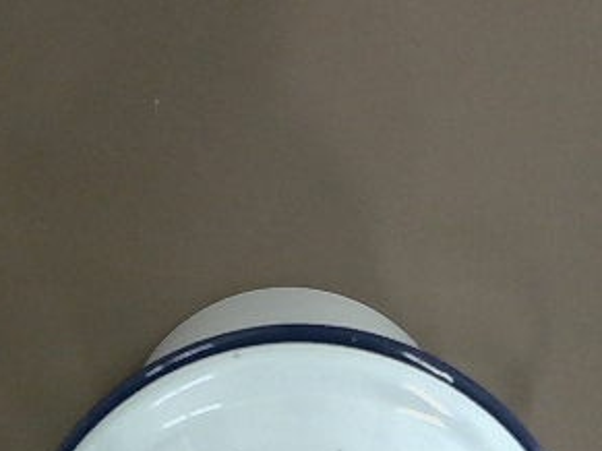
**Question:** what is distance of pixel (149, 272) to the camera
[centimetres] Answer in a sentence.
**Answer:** Pixel (149, 272) has a depth from the camera of 27.9 cm.

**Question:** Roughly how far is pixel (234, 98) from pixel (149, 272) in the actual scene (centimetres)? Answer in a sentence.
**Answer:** Pixel (234, 98) and pixel (149, 272) are 5.6 cm apart.

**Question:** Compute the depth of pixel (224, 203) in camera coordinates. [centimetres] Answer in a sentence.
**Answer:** Pixel (224, 203) sits 27.8 cm from the camera.

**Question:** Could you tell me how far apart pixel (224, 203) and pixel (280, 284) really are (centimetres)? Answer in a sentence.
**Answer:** The distance separating pixel (224, 203) and pixel (280, 284) is roughly 2.9 cm.

